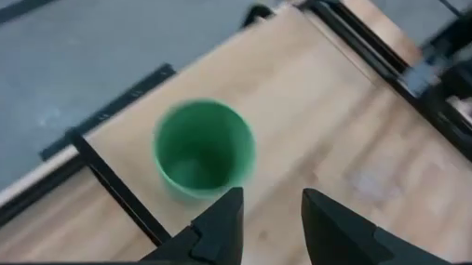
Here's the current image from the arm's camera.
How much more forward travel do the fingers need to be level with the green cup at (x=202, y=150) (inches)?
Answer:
8.9 inches
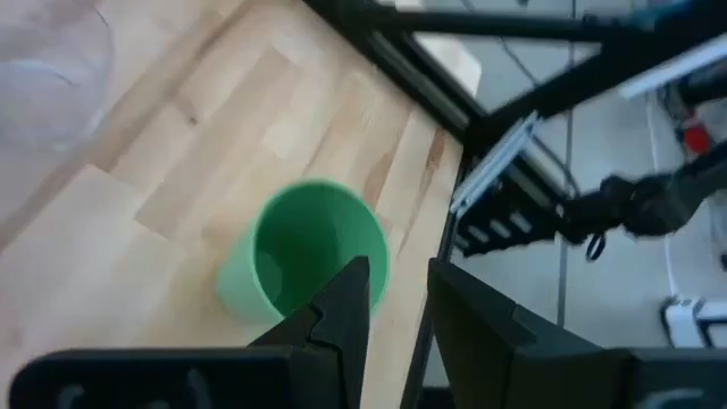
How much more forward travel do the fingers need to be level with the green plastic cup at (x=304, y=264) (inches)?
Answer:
6.6 inches
